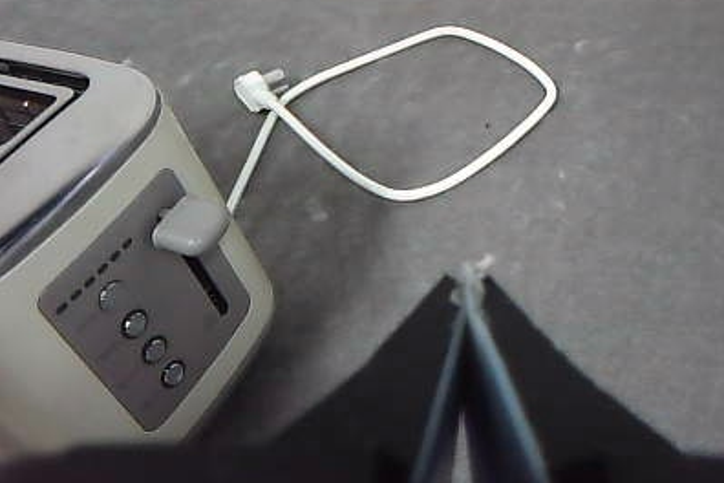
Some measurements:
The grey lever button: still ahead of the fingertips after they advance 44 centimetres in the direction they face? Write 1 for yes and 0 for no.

0

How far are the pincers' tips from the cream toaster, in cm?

27.3 centimetres

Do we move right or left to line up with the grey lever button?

left

